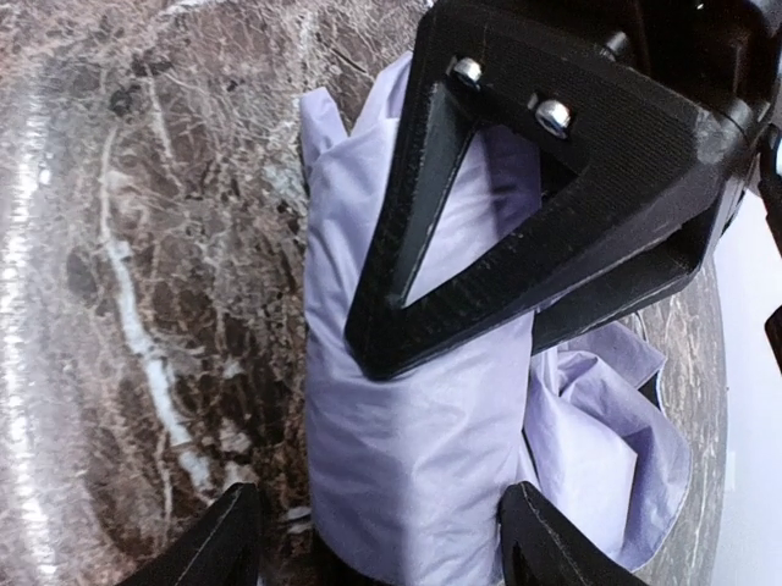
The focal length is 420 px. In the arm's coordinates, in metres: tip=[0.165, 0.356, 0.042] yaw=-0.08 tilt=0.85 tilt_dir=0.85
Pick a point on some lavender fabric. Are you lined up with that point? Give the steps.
Lavender fabric: pixel (417, 454)
Where the gripper would land if lowered vertically: (380, 506)
Gap right in the image ≈ -0.002 m
Gap up in the image ≈ 0.016 m
Image right, in the arm's axes = (cos(yaw), sin(yaw)) = (cos(-0.08), sin(-0.08)) = (0.997, -0.080)
Image up, in the arm's axes = (-sin(yaw), cos(yaw)) = (0.080, 0.997)
Move = gap right * image right + gap up * image up = -0.002 * (0.997, -0.080) + 0.016 * (0.080, 0.997) = (-0.001, 0.016) m
New position = tip + move = (0.165, 0.356) + (-0.001, 0.016) = (0.164, 0.372) m
Distance to move = sqrt((-0.001)^2 + 0.016^2) = 0.016 m
Lined up (within 0.02 m)? 0.016 < 0.02, so yes
